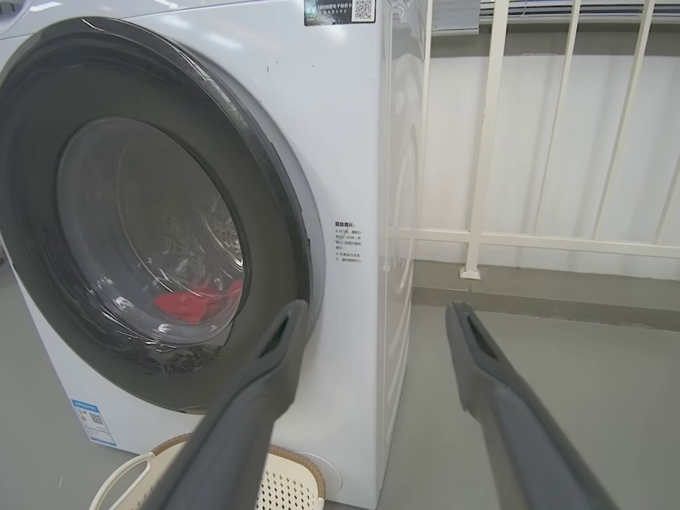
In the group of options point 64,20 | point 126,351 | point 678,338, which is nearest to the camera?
point 64,20

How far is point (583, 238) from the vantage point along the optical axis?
1.084 m

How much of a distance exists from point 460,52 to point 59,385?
55.63 inches

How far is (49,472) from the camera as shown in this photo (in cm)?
66.8

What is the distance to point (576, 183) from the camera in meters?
1.071

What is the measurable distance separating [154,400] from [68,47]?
439mm

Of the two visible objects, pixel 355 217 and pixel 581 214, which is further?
pixel 581 214

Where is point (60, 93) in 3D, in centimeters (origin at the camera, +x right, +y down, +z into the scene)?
(-30.6, -17.7, 39.0)

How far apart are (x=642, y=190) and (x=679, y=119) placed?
229 millimetres

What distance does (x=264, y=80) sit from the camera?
0.343 metres

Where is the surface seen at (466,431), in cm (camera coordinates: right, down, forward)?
(25.1, 35.1, 67.3)

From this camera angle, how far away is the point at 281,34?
1.059 feet

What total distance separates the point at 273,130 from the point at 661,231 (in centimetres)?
126.9

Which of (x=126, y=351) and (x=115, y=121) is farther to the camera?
(x=126, y=351)

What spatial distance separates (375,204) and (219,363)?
284 millimetres

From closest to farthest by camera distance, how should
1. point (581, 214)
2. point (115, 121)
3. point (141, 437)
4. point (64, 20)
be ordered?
point (64, 20), point (115, 121), point (141, 437), point (581, 214)

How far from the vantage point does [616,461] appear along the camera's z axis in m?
0.587

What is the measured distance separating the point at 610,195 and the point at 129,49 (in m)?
1.273

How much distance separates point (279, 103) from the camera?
347 millimetres

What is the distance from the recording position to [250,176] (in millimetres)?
335

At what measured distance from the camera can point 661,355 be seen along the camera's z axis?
837 millimetres

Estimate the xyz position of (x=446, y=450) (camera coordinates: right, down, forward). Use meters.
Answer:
(0.201, 0.370, 0.641)

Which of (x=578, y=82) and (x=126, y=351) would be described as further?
(x=578, y=82)
